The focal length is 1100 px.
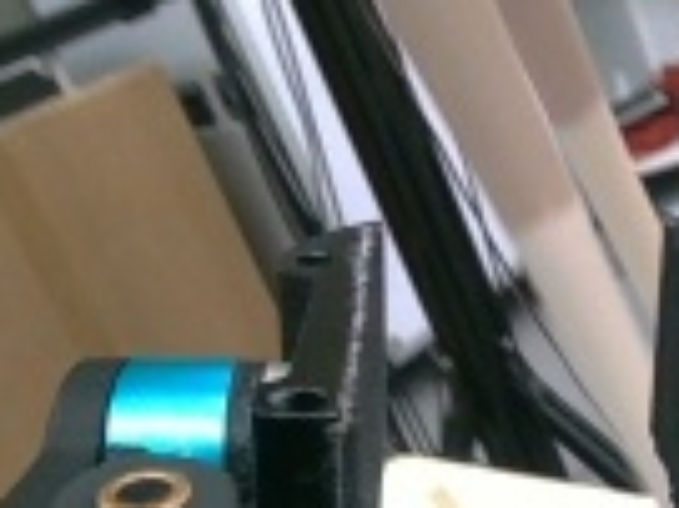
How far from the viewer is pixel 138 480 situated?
0.068m

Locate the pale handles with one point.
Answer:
[530, 52]

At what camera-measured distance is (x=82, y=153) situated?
6.654ft

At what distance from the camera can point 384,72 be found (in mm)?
1456

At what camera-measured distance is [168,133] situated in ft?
6.978

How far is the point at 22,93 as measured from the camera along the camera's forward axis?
2.171 meters

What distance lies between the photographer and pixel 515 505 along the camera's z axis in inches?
24.48

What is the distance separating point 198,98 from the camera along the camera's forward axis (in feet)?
7.575

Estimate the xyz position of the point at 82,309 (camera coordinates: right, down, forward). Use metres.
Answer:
(-0.456, 0.100, 1.998)

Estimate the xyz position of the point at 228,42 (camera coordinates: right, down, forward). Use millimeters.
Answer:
(-141, -276, 1448)

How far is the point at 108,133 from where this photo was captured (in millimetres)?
2061
